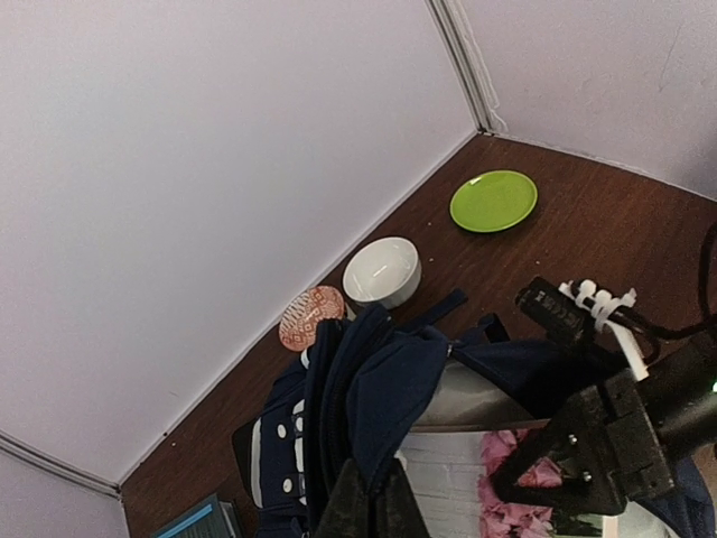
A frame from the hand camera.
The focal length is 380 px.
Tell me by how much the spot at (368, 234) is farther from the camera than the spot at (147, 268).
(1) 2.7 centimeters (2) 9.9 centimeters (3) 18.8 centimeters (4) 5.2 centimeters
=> (3)
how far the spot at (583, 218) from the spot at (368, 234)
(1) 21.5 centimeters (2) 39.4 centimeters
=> (2)
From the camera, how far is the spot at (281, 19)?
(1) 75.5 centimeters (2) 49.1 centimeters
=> (2)
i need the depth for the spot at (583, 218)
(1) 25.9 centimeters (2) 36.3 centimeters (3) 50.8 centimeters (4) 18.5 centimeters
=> (3)
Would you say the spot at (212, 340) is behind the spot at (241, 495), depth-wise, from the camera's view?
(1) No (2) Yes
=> (2)
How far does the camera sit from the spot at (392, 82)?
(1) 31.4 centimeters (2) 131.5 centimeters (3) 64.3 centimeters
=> (3)
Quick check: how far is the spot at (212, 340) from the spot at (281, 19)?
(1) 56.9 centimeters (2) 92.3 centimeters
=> (1)
